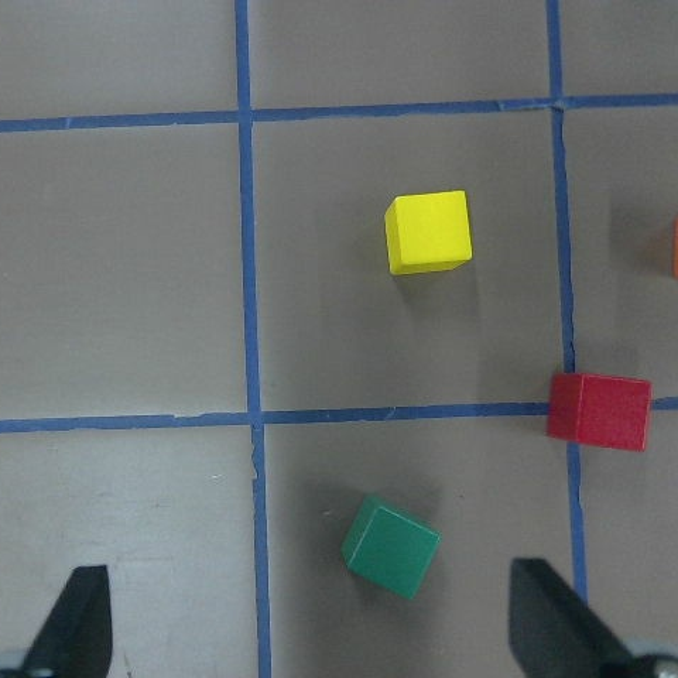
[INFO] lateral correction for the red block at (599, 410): Right.
